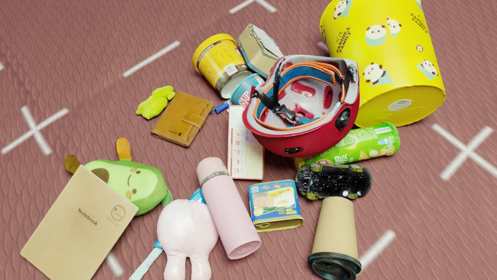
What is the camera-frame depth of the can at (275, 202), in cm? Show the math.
Edges: (250, 209), (299, 202)
Physical size parallel to the image plane ≈ 9.8 cm
Apparent size = √((299 − 250)² + (209 − 202)²) = 49 px
Focal length ≈ 360 px
Depth = focal length × physical size ÷ apparent size = 360 × 9.8 ÷ 49 = 72.0 cm
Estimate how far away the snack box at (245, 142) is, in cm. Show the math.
Edges: (245, 106), (243, 179)
Physical size parallel to the image plane ≈ 15.5 cm
Apparent size = √((245 − 243)² + (179 − 106)²) = 73 px
Depth = focal length × physical size ÷ apparent size = 360 × 15.5 ÷ 73 = 76.4 cm
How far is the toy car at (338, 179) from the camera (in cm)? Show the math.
Edges: (295, 181), (372, 181)
Physical size parallel to the image plane ≈ 15.5 cm
Apparent size = 372 − 295 = 77 px
Depth = focal length × physical size ÷ apparent size = 360 × 15.5 ÷ 77 = 72.5 cm
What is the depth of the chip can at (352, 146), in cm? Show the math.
Edges: (293, 159), (399, 138)
Physical size parallel to the image plane ≈ 22.8 cm
Apparent size = √((399 − 293)² + (159 − 138)²) = 108 px
Depth = focal length × physical size ÷ apparent size = 360 × 22.8 ÷ 108 = 76.0 cm
